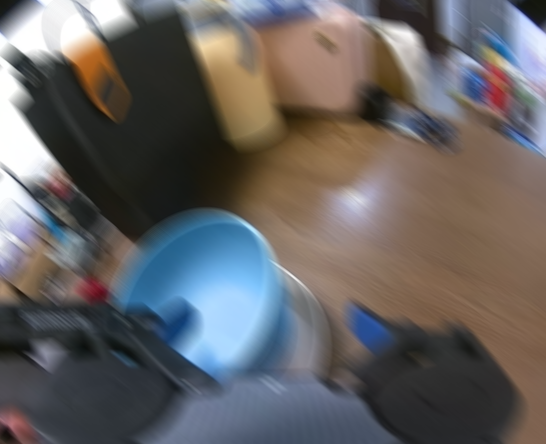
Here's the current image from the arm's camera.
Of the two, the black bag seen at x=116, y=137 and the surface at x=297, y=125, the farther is the surface at x=297, y=125.
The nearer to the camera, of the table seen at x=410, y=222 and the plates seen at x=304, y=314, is the plates.
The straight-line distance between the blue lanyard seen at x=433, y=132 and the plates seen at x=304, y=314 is 42.2cm.
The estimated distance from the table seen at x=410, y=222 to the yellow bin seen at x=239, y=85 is 36.6cm.
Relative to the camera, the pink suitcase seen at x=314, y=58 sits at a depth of 38.6cm.
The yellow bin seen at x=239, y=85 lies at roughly 39.0cm from the camera.
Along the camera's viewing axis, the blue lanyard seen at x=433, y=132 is 38.2cm out.
